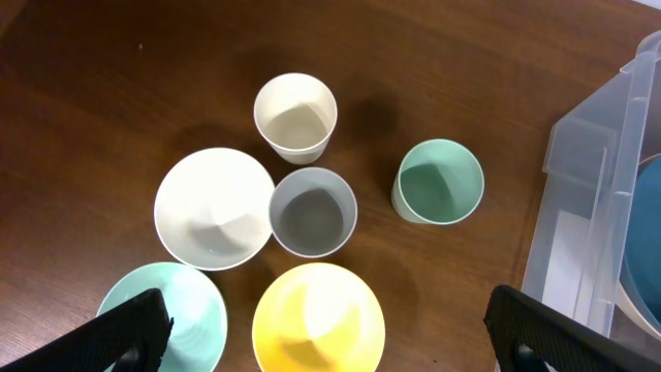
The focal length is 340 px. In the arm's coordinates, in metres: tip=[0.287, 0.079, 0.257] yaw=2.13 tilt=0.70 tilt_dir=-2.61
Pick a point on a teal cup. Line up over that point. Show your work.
Teal cup: at (439, 181)
Where the gripper would land: (325, 280)
Error right in the picture ~ 0.126 m
Error up in the picture ~ 0.107 m
Picture right, in the arm's axes = (cos(yaw), sin(yaw)) = (cos(2.13), sin(2.13)) = (-0.531, 0.848)
Picture up, in the arm's axes = (-sin(yaw), cos(yaw)) = (-0.848, -0.531)
Move = error right * picture right + error up * picture up = 0.126 * (-0.531, 0.848) + 0.107 * (-0.848, -0.531) = (-0.158, 0.050) m
Goal = tip + move = (0.287, 0.079) + (-0.158, 0.050) = (0.129, 0.129) m
Length of the move = sqrt((-0.158)**2 + 0.050**2) = 0.166 m
Lined up to begin with (within 0.02 m)? 0.166 >= 0.02, so no
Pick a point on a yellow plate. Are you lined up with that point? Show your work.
Yellow plate: at (317, 323)
Where the gripper would land: (325, 280)
Error right in the picture ~ -0.007 m
Error up in the picture ~ -0.044 m
Picture right, in the arm's axes = (cos(yaw), sin(yaw)) = (cos(2.13), sin(2.13)) = (-0.531, 0.848)
Picture up, in the arm's axes = (-sin(yaw), cos(yaw)) = (-0.848, -0.531)
Move = error right * picture right + error up * picture up = -0.007 * (-0.531, 0.848) + (-0.044) * (-0.848, -0.531) = (0.041, 0.017) m
Goal = tip + move = (0.287, 0.079) + (0.041, 0.017) = (0.328, 0.096) m
Length of the move = sqrt(0.041**2 + 0.017**2) = 0.044 m
Lined up (within 0.02 m)? 0.044 >= 0.02, so no
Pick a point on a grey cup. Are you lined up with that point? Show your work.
Grey cup: at (313, 210)
Where the gripper would land: (325, 280)
Error right in the picture ~ -0.014 m
Error up in the picture ~ 0.075 m
Picture right, in the arm's axes = (cos(yaw), sin(yaw)) = (cos(2.13), sin(2.13)) = (-0.531, 0.848)
Picture up, in the arm's axes = (-sin(yaw), cos(yaw)) = (-0.848, -0.531)
Move = error right * picture right + error up * picture up = -0.014 * (-0.531, 0.848) + 0.075 * (-0.848, -0.531) = (-0.056, -0.052) m
Goal = tip + move = (0.287, 0.079) + (-0.056, -0.052) = (0.231, 0.027) m
Length of the move = sqrt((-0.056)**2 + (-0.052)**2) = 0.076 m
Lined up (within 0.02 m)? 0.076 >= 0.02, so no
